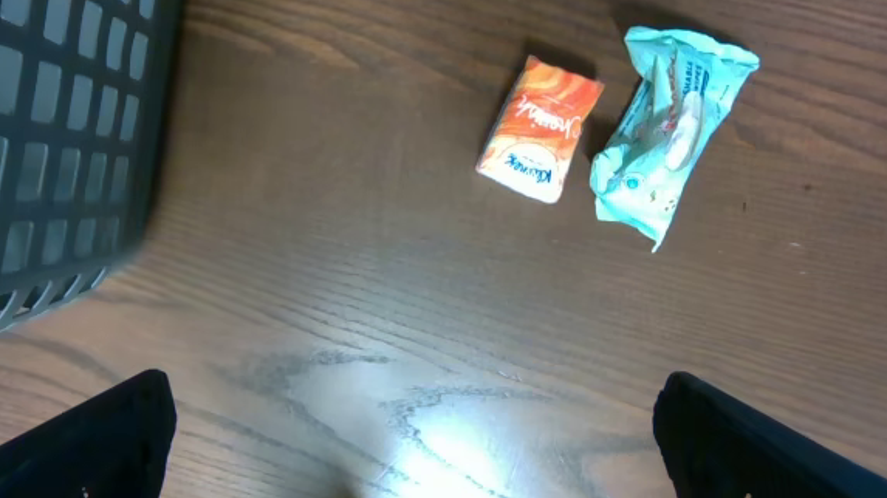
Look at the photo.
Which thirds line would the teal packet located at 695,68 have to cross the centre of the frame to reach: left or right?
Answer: left
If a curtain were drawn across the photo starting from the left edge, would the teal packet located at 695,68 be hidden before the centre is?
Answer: no
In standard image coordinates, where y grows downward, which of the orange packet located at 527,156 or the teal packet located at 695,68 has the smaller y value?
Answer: the teal packet
